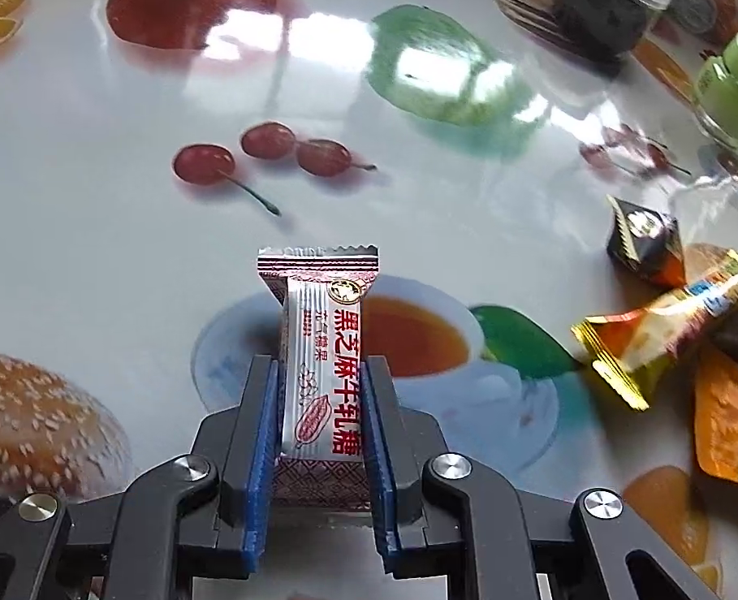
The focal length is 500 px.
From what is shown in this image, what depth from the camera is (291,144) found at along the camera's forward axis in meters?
0.17

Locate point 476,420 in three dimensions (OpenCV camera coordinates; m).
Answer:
(0.032, 0.036, 0.142)

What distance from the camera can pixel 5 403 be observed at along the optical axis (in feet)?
0.35

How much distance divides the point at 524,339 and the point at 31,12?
0.26 metres

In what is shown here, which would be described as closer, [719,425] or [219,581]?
[219,581]

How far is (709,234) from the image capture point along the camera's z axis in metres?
0.22

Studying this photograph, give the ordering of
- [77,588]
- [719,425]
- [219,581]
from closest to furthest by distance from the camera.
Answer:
[77,588] < [219,581] < [719,425]

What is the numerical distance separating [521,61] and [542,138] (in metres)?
0.06

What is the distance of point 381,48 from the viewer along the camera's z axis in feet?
0.68

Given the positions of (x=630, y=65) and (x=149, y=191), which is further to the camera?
(x=630, y=65)

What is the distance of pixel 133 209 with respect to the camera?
142 mm

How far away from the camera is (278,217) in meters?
0.15

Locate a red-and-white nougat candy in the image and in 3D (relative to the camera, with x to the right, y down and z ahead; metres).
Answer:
[323, 365], at (-0.010, 0.015, 0.115)

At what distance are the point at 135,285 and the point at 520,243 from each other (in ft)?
0.43

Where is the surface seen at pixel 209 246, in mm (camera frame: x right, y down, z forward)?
(-47, -16, 144)

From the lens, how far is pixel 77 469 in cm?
10.7

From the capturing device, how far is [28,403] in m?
0.11

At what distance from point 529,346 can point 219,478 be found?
112 mm
